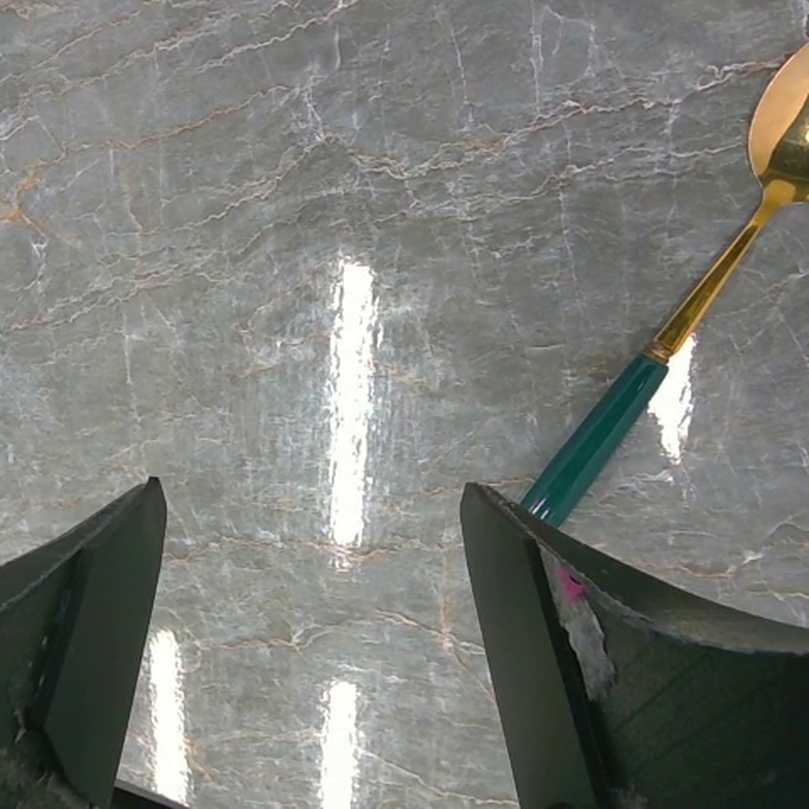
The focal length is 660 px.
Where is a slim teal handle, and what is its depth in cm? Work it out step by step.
Position in the image: (590, 445)
Edge pixels: (580, 425), (613, 450)
Apparent span = sqrt((613 - 580)**2 + (450 - 425)**2) = 41 px
Actual span ~ 1.3 cm
Distance = focal length * actual span / apparent span = 660 * 1.3 / 41 = 20.9 cm
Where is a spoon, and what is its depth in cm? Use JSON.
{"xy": [804, 144], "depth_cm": 17.0}
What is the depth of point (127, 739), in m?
0.348
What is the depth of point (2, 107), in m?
0.289
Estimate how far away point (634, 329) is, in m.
0.212
